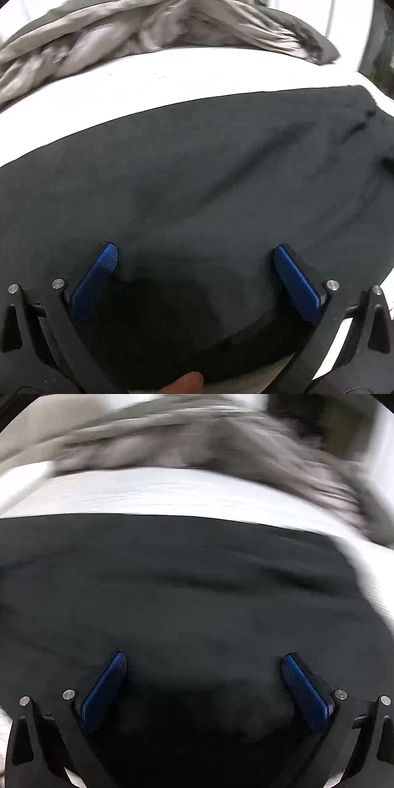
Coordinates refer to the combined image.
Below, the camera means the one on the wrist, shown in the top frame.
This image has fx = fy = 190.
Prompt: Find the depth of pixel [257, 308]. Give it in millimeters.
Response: Pixel [257, 308] sits about 103 millimeters away.

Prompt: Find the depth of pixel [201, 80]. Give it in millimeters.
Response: Pixel [201, 80] sits about 331 millimeters away.

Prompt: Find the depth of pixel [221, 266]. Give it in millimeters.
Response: Pixel [221, 266] sits about 120 millimeters away.

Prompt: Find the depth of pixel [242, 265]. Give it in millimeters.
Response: Pixel [242, 265] sits about 120 millimeters away.

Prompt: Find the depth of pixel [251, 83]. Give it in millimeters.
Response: Pixel [251, 83] sits about 345 millimeters away.

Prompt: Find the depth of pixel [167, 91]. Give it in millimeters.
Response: Pixel [167, 91] sits about 295 millimeters away.

